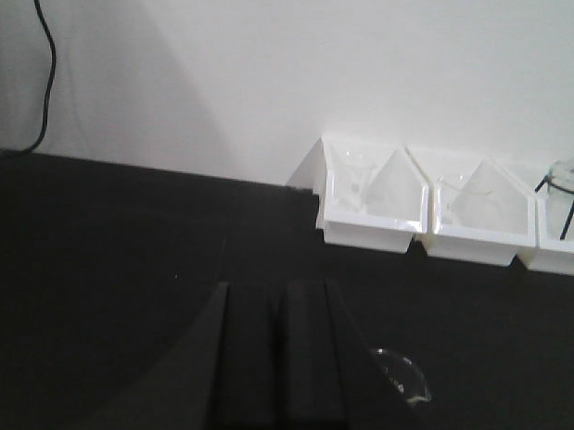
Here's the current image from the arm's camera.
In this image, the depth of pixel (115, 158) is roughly 34.2 in.
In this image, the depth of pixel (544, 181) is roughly 29.7 in.
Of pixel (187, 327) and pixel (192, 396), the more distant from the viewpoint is pixel (187, 327).
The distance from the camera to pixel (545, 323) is 24.4 in.
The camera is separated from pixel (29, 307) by 19.9 in.
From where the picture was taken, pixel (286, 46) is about 30.6 in away.
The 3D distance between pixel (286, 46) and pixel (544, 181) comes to 18.9 in.
